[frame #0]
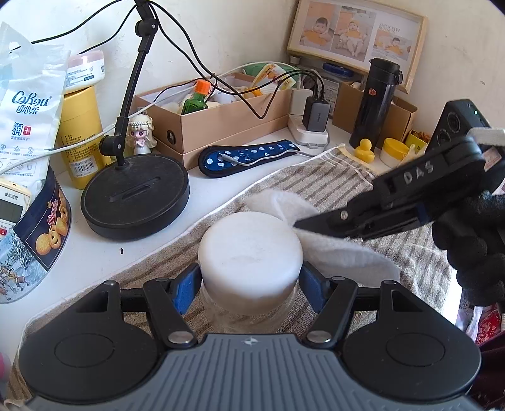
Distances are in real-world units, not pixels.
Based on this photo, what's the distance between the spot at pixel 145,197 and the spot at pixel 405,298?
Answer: 28.3 cm or so.
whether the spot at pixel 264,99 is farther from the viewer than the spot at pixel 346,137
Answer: No
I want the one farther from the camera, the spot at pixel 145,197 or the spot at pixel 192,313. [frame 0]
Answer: The spot at pixel 145,197.
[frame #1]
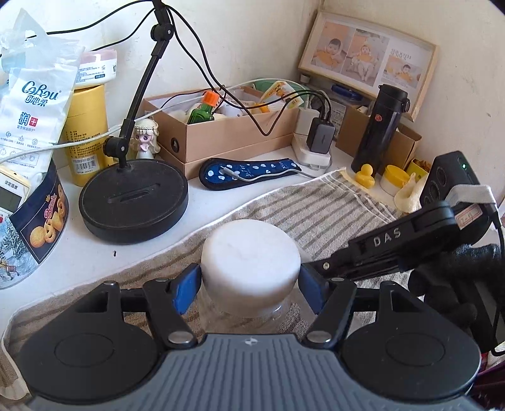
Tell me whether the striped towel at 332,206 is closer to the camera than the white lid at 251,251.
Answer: No
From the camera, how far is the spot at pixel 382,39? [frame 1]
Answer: I'd estimate 42.8 cm.
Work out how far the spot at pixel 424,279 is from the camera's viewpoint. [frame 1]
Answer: 14.9 cm or so.
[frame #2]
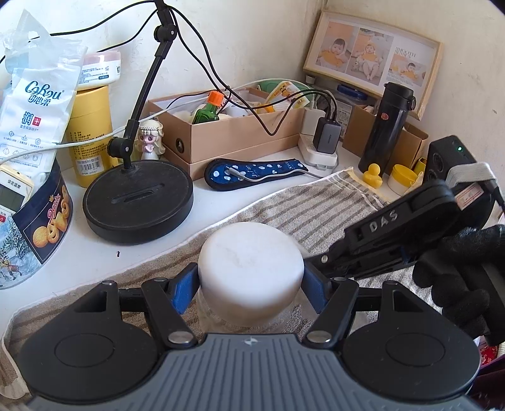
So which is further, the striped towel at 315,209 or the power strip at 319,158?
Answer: The power strip is further.
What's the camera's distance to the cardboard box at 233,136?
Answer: Roughly 37.1 cm.
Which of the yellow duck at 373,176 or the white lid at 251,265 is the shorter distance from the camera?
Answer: I'd say the white lid.
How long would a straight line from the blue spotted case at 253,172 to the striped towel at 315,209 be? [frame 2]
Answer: My estimate is 12.1 cm.
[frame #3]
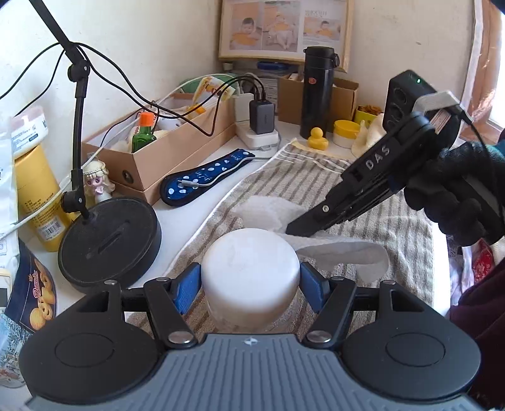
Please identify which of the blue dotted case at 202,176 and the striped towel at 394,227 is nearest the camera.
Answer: Pretty sure it's the striped towel.
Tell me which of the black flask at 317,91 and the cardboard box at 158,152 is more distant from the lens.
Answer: Farther: the black flask
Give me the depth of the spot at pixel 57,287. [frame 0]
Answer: It's roughly 19.8 cm from the lens.
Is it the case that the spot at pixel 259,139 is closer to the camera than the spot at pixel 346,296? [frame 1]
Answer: No
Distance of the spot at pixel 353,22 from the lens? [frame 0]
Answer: Its depth is about 43.4 cm.
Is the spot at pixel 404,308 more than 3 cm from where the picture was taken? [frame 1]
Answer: Yes
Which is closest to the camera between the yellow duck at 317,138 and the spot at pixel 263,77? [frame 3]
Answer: The yellow duck at 317,138 is nearer the lens.
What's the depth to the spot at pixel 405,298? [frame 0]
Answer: About 7.2 cm from the camera.
